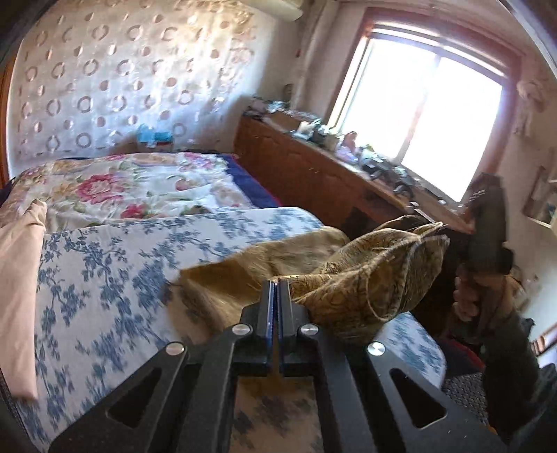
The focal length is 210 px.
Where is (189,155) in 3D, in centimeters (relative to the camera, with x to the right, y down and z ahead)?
(-56.1, -49.6, 125.0)

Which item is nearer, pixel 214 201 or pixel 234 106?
pixel 214 201

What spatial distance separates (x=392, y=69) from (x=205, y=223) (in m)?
2.02

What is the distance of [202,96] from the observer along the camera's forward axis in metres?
1.59

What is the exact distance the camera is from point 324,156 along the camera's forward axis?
1409 millimetres

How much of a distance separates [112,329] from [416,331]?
0.47 metres

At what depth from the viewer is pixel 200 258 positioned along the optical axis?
291 mm

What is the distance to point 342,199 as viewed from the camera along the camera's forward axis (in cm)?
137.3

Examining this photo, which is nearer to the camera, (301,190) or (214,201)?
(214,201)

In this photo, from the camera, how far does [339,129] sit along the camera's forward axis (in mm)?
1818

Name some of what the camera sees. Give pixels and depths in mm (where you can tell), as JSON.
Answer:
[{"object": "gold paisley cloth", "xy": [366, 279]}, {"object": "pink pillow", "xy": [17, 279]}, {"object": "blue-flowered sheet", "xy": [104, 279], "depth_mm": 200}]

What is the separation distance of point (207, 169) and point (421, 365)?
4.224 ft

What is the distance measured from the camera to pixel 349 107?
1.68 meters

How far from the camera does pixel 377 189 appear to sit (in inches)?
46.35

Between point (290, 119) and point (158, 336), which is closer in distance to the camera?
point (158, 336)

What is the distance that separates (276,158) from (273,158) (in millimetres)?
45

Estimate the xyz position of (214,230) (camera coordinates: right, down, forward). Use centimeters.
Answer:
(-10.3, -0.3, 34.9)

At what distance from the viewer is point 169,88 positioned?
137.3 cm
